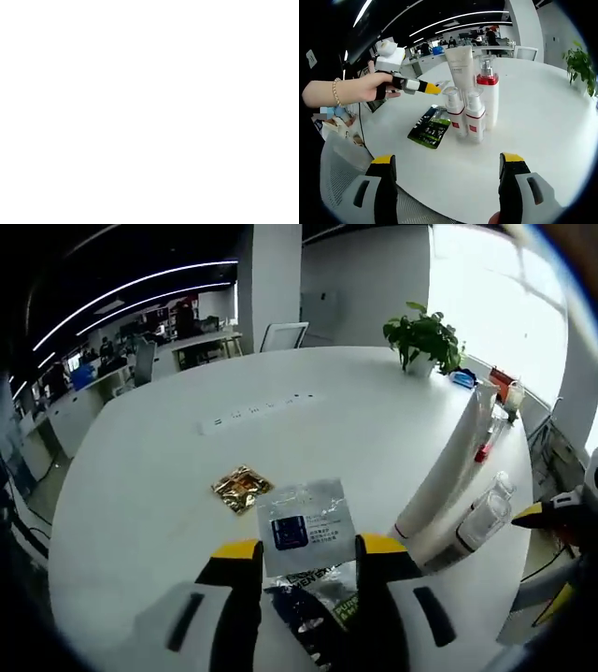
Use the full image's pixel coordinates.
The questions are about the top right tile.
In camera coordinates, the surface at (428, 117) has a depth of 32.1 centimeters.
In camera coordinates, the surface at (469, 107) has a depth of 15.8 centimeters.
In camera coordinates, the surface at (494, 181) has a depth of 13.1 centimeters.
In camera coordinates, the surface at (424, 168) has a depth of 19.0 centimeters.
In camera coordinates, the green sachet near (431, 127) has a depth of 28.1 centimeters.
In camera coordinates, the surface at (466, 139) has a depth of 22.4 centimeters.
